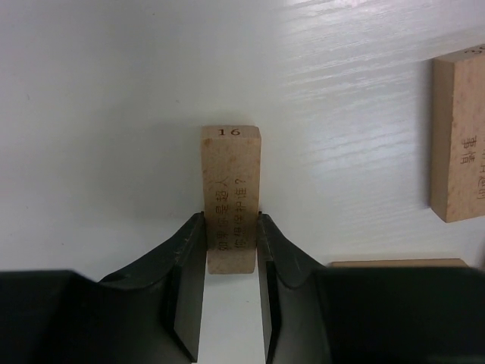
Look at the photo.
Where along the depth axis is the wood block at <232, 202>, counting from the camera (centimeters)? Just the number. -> 13.0
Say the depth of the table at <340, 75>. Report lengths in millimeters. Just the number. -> 121
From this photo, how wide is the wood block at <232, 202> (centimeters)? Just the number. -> 2.4
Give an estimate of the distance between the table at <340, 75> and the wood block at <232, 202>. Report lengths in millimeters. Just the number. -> 69
